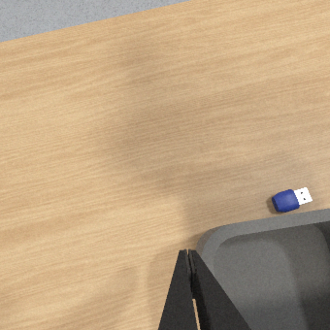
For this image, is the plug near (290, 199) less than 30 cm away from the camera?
Yes.

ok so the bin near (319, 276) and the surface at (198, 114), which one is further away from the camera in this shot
The surface at (198, 114).

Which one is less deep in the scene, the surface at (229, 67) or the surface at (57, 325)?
The surface at (57, 325).

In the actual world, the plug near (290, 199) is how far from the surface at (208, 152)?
Around 7.8 cm.

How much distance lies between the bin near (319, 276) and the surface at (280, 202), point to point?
Around 6.2 cm.

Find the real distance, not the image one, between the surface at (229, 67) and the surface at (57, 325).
Around 26.7 cm.

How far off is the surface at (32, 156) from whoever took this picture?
Around 22.6 cm.

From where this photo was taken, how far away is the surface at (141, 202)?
Around 20.8 cm.

